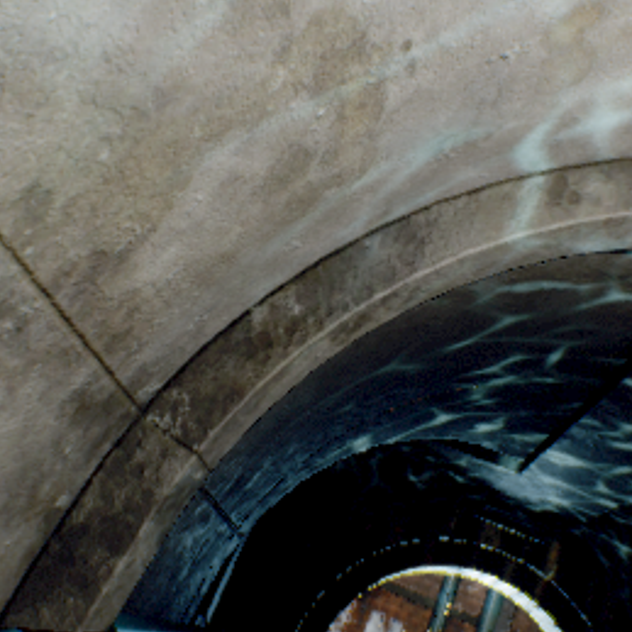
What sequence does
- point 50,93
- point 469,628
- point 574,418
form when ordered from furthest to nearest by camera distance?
point 469,628 → point 574,418 → point 50,93

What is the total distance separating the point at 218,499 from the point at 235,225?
213 cm

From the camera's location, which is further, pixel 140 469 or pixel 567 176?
pixel 567 176

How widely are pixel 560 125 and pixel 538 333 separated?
6.31 ft

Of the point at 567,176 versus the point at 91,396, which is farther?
the point at 567,176

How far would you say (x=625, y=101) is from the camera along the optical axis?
7.63 feet

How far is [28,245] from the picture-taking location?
1.41 meters

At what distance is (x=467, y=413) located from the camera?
18.1ft

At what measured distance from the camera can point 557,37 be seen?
1991 millimetres

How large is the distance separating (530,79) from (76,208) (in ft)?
4.30

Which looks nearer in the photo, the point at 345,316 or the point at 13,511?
the point at 13,511

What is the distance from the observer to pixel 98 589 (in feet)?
6.96

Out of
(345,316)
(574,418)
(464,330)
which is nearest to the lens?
(345,316)

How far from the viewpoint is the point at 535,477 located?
21.9 feet

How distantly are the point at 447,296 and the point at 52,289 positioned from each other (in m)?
2.17

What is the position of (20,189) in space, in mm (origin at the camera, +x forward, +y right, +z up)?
(1309, -491, 212)

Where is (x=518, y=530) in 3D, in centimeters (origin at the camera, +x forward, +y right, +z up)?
(875, 228, -241)

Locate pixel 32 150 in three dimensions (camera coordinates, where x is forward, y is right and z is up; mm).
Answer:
(1271, -457, 269)

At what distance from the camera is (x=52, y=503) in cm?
209

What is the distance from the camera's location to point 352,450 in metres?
5.40

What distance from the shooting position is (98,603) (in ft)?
6.95

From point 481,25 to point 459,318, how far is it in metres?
2.04

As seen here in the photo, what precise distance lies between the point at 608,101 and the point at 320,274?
1.01 metres
